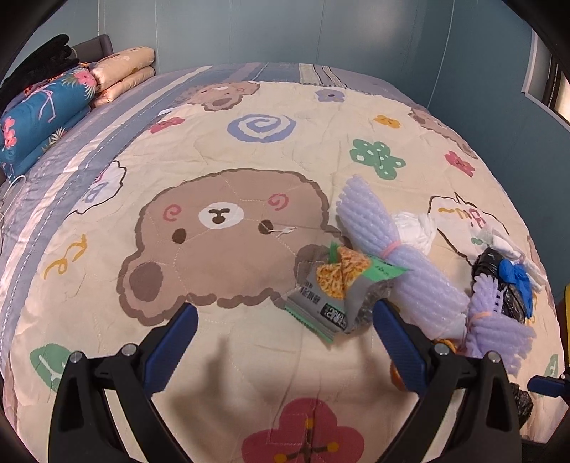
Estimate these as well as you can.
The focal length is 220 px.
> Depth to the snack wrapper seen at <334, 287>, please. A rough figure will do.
134 millimetres.
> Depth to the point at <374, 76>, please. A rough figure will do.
1083 millimetres.
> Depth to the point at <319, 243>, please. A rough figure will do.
207 millimetres.
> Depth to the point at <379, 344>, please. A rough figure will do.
151 millimetres.
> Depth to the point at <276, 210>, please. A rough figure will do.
227 millimetres.
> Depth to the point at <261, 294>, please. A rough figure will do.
178 millimetres.
